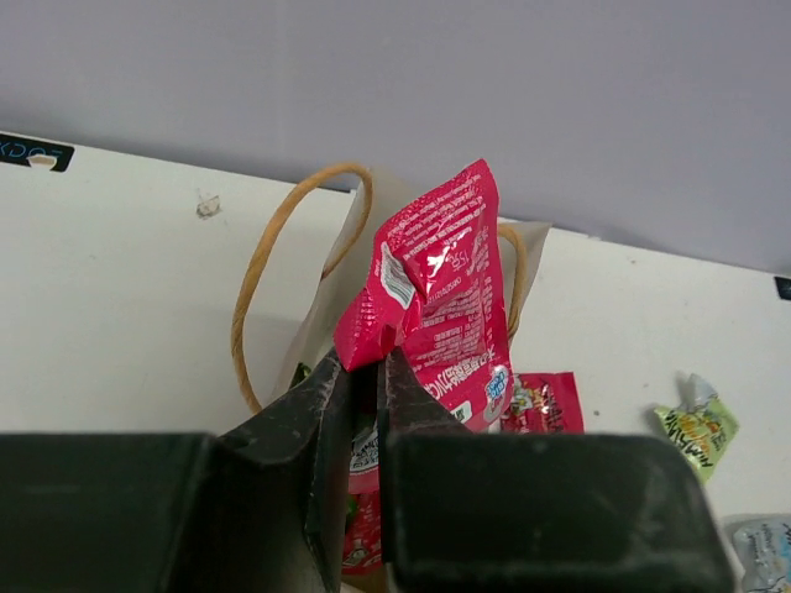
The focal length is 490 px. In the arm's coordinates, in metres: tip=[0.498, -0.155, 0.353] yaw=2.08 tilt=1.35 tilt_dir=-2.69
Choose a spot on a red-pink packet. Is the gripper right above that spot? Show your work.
Red-pink packet: at (433, 302)
Going straight down, the gripper lands at: (368, 355)
Offset right in the image ~ 0.016 m
Offset up in the image ~ 0.012 m
Image right, in the arm's axes = (cos(yaw), sin(yaw)) = (cos(2.08), sin(2.08)) = (-0.487, 0.873)
Image up, in the arm's axes = (-sin(yaw), cos(yaw)) = (-0.873, -0.487)
Move = offset right * image right + offset up * image up = 0.016 * (-0.487, 0.873) + 0.012 * (-0.873, -0.487) = (-0.018, 0.008) m
Goal = tip + move = (0.498, -0.155) + (-0.018, 0.008) = (0.480, -0.147) m
Distance to move = sqrt((-0.018)**2 + 0.008**2) = 0.01970 m
Lined up (within 0.02 m)? 0.01970 < 0.02, so yes
